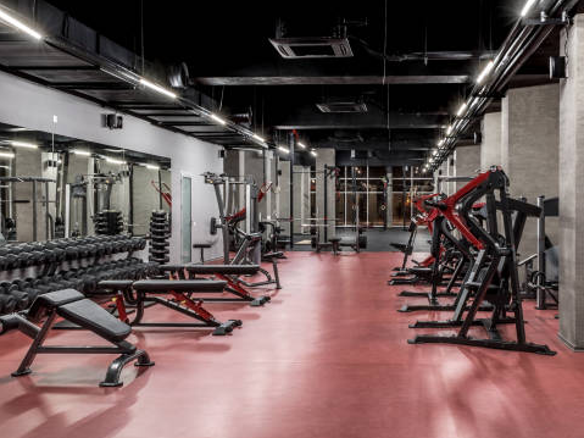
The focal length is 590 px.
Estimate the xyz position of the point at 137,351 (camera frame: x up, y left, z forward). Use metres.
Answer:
(-1.00, 1.17, 4.37)

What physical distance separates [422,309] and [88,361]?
3.98 m

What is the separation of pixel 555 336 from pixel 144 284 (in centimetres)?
390

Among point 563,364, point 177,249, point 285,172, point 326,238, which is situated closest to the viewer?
point 563,364

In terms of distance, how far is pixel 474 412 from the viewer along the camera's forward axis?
3.45m

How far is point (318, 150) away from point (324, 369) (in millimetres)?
14428

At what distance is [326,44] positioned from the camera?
238 inches

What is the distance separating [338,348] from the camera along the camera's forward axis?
5.08 metres

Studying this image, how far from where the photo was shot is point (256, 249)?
11.0m

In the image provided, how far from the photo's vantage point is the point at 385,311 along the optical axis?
6968 mm

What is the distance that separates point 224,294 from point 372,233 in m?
17.1

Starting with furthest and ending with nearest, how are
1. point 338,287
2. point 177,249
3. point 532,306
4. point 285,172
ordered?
1. point 285,172
2. point 177,249
3. point 338,287
4. point 532,306

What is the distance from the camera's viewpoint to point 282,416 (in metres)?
3.37

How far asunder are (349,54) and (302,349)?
10.9ft

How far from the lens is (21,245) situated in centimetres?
637

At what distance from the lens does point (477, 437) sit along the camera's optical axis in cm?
307

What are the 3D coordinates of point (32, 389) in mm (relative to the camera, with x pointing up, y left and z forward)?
(-1138, 1731, 3855)

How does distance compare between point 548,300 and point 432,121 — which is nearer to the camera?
point 548,300

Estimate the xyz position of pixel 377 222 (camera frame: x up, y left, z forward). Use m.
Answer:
(-0.20, -4.62, 31.95)

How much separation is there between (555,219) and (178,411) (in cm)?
685

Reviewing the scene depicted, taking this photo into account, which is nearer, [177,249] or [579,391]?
[579,391]

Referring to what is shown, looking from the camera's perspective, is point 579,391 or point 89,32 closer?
point 579,391

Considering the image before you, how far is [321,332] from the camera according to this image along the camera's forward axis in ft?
18.8
